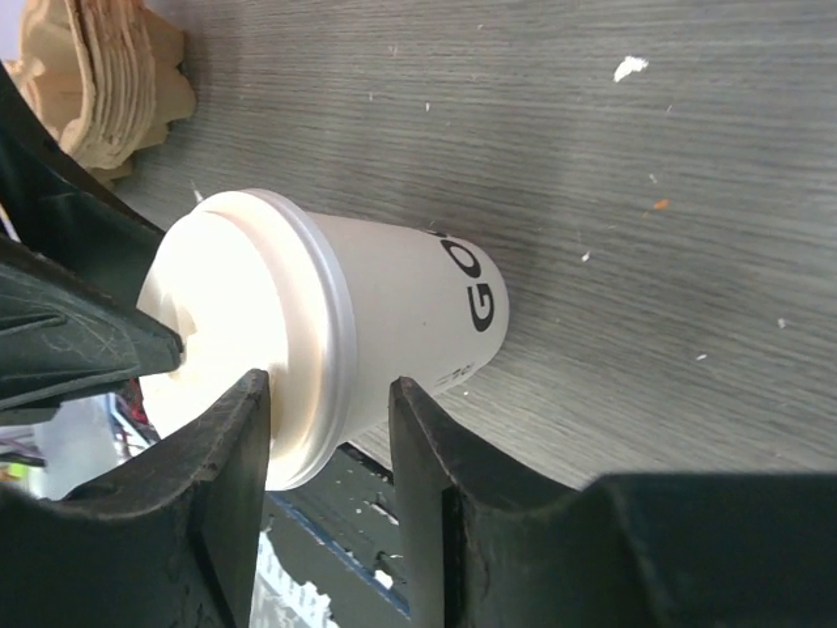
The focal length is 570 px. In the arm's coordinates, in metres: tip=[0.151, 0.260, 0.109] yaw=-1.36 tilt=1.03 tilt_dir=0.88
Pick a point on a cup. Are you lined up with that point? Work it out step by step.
Cup: pixel (347, 304)
Spot straight below the gripper: (331, 389)
Offset right in the image: about 0.002 m
Offset up in the image: about 0.022 m
Image right, in the arm's axes = (cos(yaw), sin(yaw)) = (cos(-1.36), sin(-1.36)) = (0.209, -0.978)
Image up, in the arm's axes = (-sin(yaw), cos(yaw)) = (0.978, 0.209)
Move = offset right * image right + offset up * image up = 0.002 * (0.209, -0.978) + 0.022 * (0.978, 0.209) = (0.022, 0.003) m
Target = tip + move = (0.151, 0.260) + (0.022, 0.003) = (0.173, 0.263) m
Length of the move = sqrt(0.022^2 + 0.003^2) = 0.022 m
Lined up (within 0.02 m)? 0.022 >= 0.02, so no
